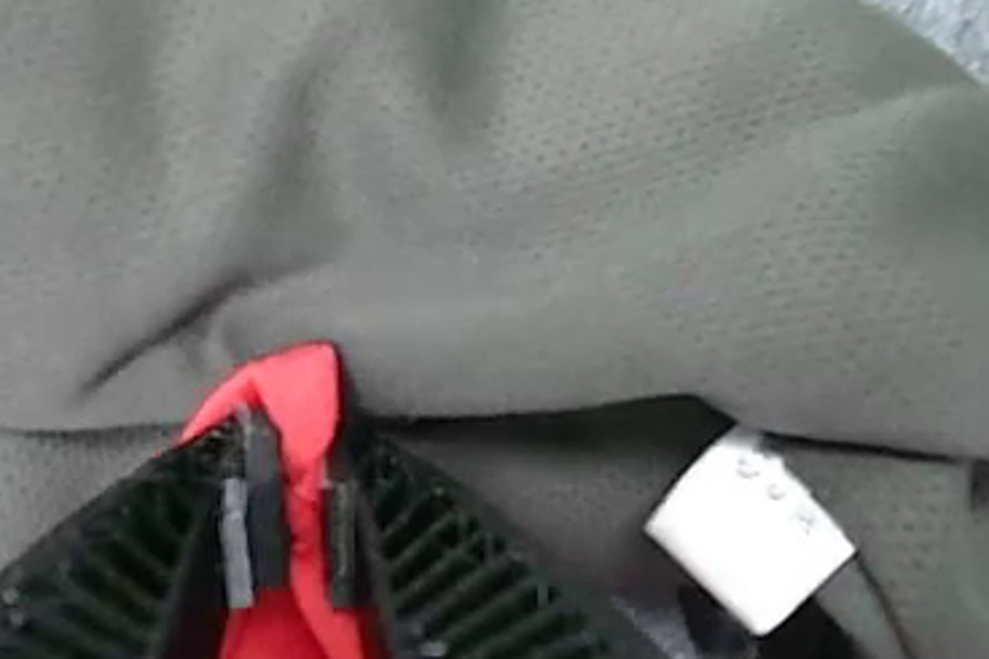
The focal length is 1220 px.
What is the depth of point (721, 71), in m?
0.13
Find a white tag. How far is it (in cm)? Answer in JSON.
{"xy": [745, 528], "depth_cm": 13.7}
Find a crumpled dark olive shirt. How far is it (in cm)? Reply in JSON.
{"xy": [326, 47], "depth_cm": 13.2}
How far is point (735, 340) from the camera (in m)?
0.13
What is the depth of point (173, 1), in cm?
13.5
